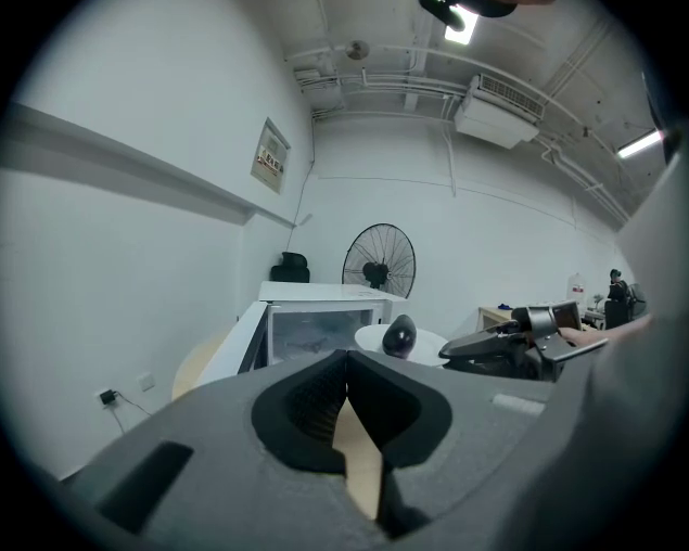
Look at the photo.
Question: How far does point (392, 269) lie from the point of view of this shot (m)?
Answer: 1.3 meters

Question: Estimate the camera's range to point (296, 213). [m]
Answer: 1.7 meters

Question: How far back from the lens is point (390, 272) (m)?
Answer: 1.3 meters

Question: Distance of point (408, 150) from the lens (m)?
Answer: 1.6 meters

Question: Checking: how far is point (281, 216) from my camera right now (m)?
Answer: 1.5 meters

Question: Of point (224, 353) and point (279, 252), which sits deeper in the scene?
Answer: point (279, 252)

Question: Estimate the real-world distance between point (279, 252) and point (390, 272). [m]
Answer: 1.1 meters

